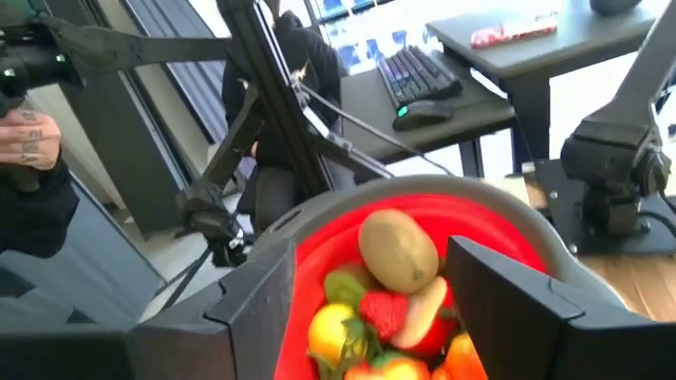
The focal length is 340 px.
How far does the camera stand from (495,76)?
673 mm

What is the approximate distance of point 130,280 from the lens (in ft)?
5.969

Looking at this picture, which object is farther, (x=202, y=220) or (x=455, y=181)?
(x=202, y=220)

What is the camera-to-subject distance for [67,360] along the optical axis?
34 mm

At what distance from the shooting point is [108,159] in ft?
8.064

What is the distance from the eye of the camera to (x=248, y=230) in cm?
68.7

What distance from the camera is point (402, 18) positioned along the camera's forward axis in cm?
297.5

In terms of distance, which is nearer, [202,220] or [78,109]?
[202,220]

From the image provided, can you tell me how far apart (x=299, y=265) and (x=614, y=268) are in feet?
1.260

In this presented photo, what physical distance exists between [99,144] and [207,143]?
734 millimetres

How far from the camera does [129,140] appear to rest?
7.821 ft

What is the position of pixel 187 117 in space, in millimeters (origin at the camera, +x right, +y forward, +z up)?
(-1220, 2655, 568)

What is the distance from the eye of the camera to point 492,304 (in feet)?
0.261

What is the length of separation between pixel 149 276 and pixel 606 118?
2.234m

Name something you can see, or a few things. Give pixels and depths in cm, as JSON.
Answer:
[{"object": "person", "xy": [33, 158], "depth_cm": 44.6}]

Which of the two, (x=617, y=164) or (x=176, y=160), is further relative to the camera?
(x=176, y=160)

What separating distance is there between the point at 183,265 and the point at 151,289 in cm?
22.2

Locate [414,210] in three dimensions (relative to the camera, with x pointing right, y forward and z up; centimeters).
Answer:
(5.5, 27.0, -1.6)
